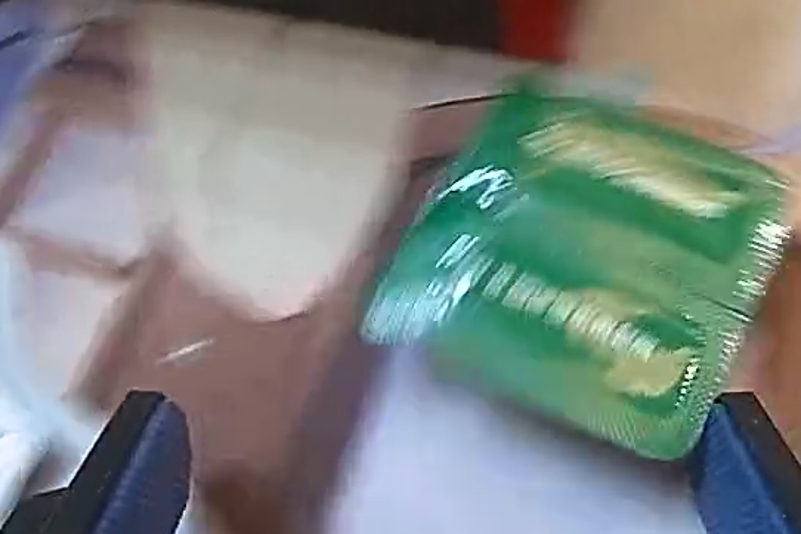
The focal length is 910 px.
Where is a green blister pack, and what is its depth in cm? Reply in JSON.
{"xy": [583, 272], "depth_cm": 12.8}
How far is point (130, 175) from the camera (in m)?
0.167
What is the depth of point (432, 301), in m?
0.131
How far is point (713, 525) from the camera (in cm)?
10.8
